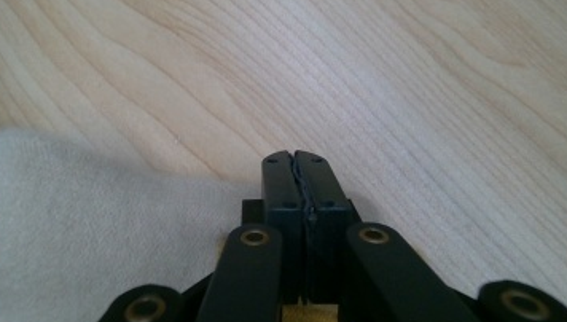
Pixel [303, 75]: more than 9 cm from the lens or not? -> yes
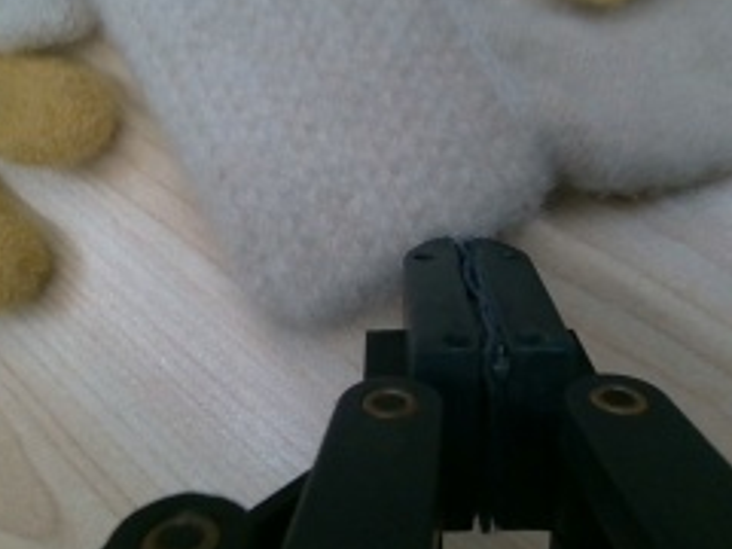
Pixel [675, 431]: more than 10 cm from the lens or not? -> no
